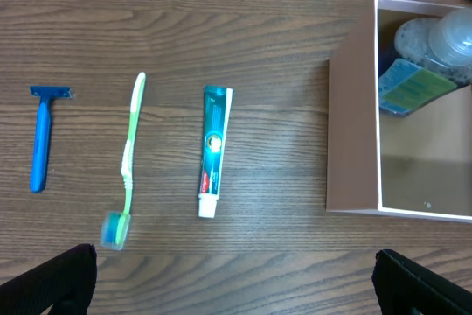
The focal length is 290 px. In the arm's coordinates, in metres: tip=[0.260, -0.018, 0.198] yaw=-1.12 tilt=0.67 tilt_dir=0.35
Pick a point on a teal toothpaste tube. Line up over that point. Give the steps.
Teal toothpaste tube: at (217, 93)
Spot straight below the gripper: (219, 231)
Error right in the image ≈ -0.006 m
Error up in the image ≈ 0.150 m
Image right, in the arm's axes = (cos(yaw), sin(yaw)) = (cos(-1.12), sin(-1.12)) = (0.436, -0.900)
Image up, in the arm's axes = (-sin(yaw), cos(yaw)) = (0.900, 0.436)
Move = error right × image right + error up × image up = -0.006 × (0.436, -0.900) + 0.150 × (0.900, 0.436) = (0.132, 0.071) m
New position = tip + move = (0.260, -0.018) + (0.132, 0.071) = (0.392, 0.053) m
Distance to move = √(0.132² + 0.071²) = 0.150 m
Lined up before the move (within 0.02 m)? 0.150 ≥ 0.02, so no
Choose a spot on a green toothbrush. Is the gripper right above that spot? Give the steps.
Green toothbrush: at (116, 222)
Spot straight below the gripper: (219, 231)
Error right in the image ≈ -0.102 m
Error up in the image ≈ 0.007 m
Image right, in the arm's axes = (cos(yaw), sin(yaw)) = (cos(-1.12), sin(-1.12)) = (0.436, -0.900)
Image up, in the arm's axes = (-sin(yaw), cos(yaw)) = (0.900, 0.436)
Move = error right × image right + error up × image up = -0.102 × (0.436, -0.900) + 0.007 × (0.900, 0.436) = (-0.038, 0.095) m
New position = tip + move = (0.260, -0.018) + (-0.038, 0.095) = (0.222, 0.077) m
Distance to move = √((-0.038)² + 0.095²) = 0.102 m
Lined up (within 0.02 m)? 0.102 ≥ 0.02, so no
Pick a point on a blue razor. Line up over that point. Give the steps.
Blue razor: at (48, 93)
Spot straight below the gripper: (219, 231)
Error right in the image ≈ -0.186 m
Error up in the image ≈ 0.141 m
Image right, in the arm's axes = (cos(yaw), sin(yaw)) = (cos(-1.12), sin(-1.12)) = (0.436, -0.900)
Image up, in the arm's axes = (-sin(yaw), cos(yaw)) = (0.900, 0.436)
Move = error right × image right + error up × image up = -0.186 × (0.436, -0.900) + 0.141 × (0.900, 0.436) = (0.046, 0.229) m
New position = tip + move = (0.260, -0.018) + (0.046, 0.229) = (0.306, 0.211) m
Distance to move = √(0.046² + 0.229²) = 0.234 m
Lined up before the move (within 0.02 m)? 0.234 ≥ 0.02, so no
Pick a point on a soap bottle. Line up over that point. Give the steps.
Soap bottle: at (433, 61)
Spot straight below the gripper: (219, 231)
Error right in the image ≈ 0.172 m
Error up in the image ≈ 0.142 m
Image right, in the arm's axes = (cos(yaw), sin(yaw)) = (cos(-1.12), sin(-1.12)) = (0.436, -0.900)
Image up, in the arm's axes = (-sin(yaw), cos(yaw)) = (0.900, 0.436)
Move = error right × image right + error up × image up = 0.172 × (0.436, -0.900) + 0.142 × (0.900, 0.436) = (0.203, -0.093) m
New position = tip + move = (0.260, -0.018) + (0.203, -0.093) = (0.463, -0.111) m
Distance to move = √(0.203² + (-0.093)²) = 0.223 m
Lined up before the move (within 0.02 m)? 0.223 ≥ 0.02, so no
